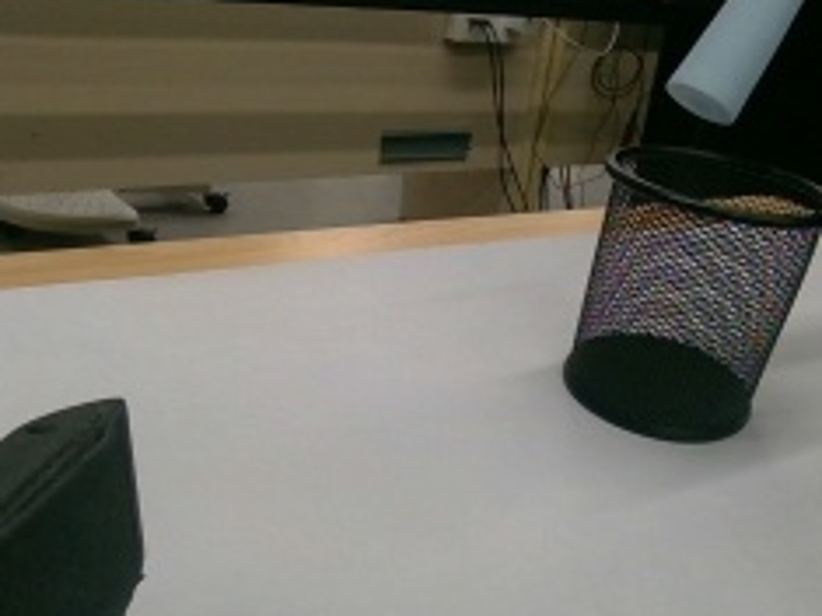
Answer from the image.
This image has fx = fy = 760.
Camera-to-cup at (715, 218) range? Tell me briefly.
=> It's about 263 mm away.
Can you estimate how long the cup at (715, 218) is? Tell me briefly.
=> Approximately 121 mm.
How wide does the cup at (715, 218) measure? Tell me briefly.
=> roughly 74 mm
